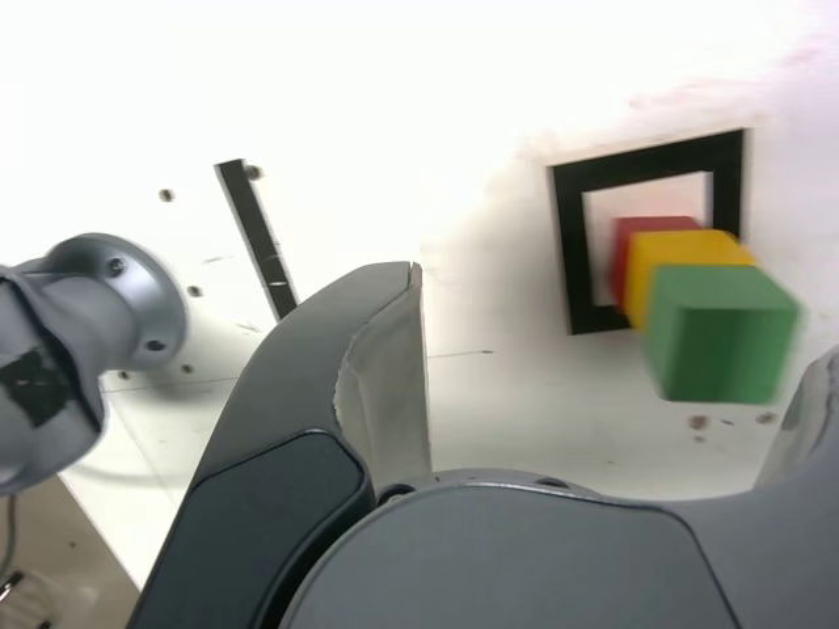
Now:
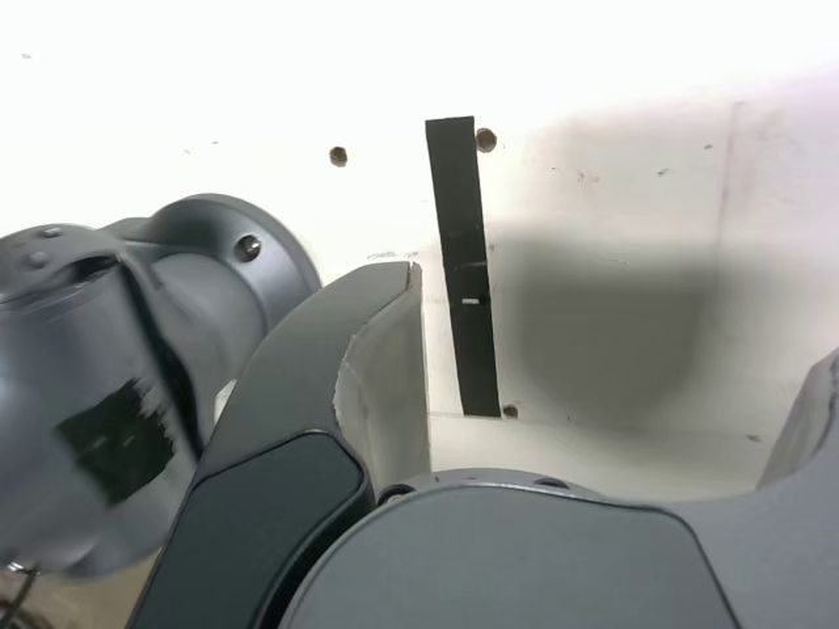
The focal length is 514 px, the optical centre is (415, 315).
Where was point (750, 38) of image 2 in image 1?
[382, 94]
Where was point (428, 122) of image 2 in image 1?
[215, 165]
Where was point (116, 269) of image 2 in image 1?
[5, 284]
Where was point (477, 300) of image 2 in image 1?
[281, 282]
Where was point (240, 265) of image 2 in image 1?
[110, 279]
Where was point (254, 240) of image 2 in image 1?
[119, 261]
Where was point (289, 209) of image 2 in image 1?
[142, 237]
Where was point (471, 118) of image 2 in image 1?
[240, 160]
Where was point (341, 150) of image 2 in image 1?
[167, 191]
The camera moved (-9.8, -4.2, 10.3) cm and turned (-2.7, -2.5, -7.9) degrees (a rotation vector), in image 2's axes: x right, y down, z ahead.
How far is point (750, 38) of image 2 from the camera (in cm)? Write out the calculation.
Same point in image 1: (382, 94)
Lens distortion: small
Corrected for the turn = (382, 94) rotated by (2.7, 2.5, 7.9) degrees = (437, 64)
Parallax in x = 437 - 750 = -313 px
Pixels from centre = 437 - 415 = 22 px
Depth = (focal length * move right - pixels from centre * move ahead) / parallax = (514 * (-9.8) - 22 * 10.3) / (-313) = (-5037.2 - 226.6) / (-313) = -5263.8 / (-313) = 16.8 cm
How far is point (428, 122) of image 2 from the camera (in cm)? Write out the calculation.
Same point in image 1: (215, 165)
Lens distortion: small
Corrected for the turn = (215, 165) rotated by (2.7, 2.5, 7.9) degrees = (261, 116)
Parallax in x = 261 - 428 = -167 px
Pixels from centre = 261 - 415 = -154 px
Depth = (focal length * move right - pixels from centre * move ahead) / parallax = (514 * (-9.8) - (-154) * 10.3) / (-167) = (-5037.2 - (-1586.2)) / (-167) = -3451 / (-167) = 20.7 cm
